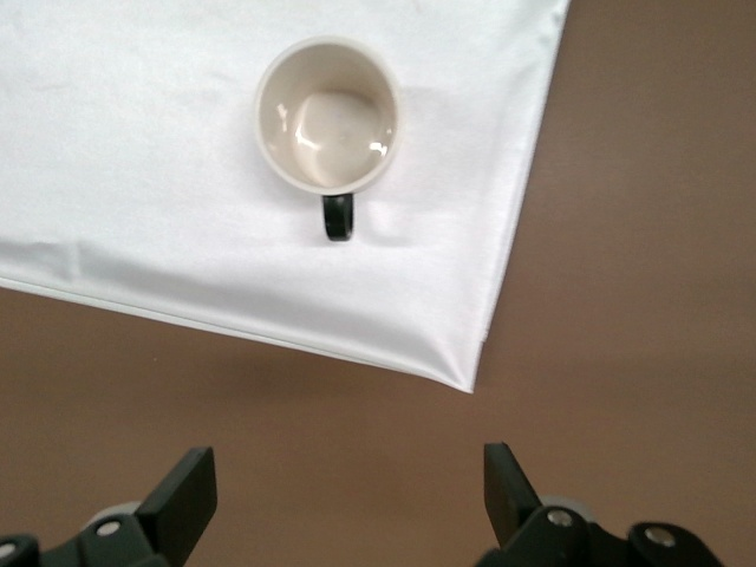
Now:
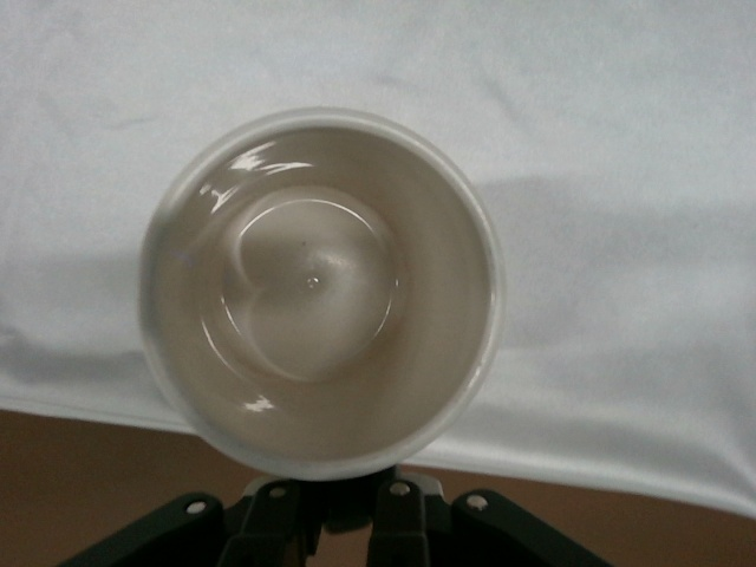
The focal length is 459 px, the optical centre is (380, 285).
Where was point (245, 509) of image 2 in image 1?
on the gripper
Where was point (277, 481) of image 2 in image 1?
on the gripper
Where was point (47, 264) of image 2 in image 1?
out of view
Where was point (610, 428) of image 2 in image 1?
[360, 312]
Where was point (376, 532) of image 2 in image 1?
on the gripper
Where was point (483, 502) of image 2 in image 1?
on the gripper
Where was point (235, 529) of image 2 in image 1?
on the gripper
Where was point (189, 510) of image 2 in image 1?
on the gripper
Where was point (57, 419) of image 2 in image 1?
out of view
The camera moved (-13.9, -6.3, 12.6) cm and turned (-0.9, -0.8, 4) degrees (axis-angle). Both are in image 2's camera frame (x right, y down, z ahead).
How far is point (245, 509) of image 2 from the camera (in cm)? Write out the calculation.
Match in image 1: it moves with the camera, so can't triangulate
Depth by eye: about 11.5 cm
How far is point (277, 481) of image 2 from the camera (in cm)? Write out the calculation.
Match in image 1: it moves with the camera, so can't triangulate
Depth by eye: about 12.3 cm
